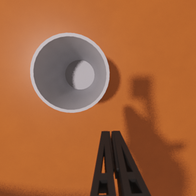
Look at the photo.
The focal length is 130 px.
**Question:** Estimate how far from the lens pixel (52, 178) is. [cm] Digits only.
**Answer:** 25.9

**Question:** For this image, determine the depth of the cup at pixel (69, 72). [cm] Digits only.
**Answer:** 22.3

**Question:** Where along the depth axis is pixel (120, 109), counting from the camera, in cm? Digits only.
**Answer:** 24.0

